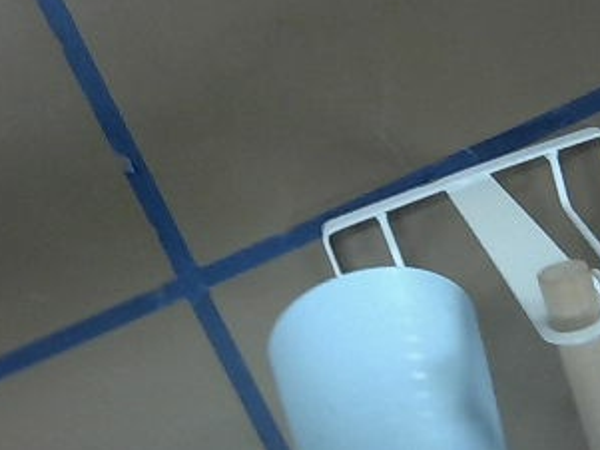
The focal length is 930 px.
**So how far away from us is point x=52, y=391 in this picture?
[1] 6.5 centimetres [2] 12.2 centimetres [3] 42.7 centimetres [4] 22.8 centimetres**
3

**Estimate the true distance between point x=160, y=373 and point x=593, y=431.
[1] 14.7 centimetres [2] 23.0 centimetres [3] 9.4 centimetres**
2

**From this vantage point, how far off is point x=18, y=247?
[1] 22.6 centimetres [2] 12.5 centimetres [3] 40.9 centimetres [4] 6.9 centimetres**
3

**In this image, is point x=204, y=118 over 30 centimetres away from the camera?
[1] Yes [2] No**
1

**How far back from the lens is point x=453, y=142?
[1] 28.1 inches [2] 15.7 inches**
2

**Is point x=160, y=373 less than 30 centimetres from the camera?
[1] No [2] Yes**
1

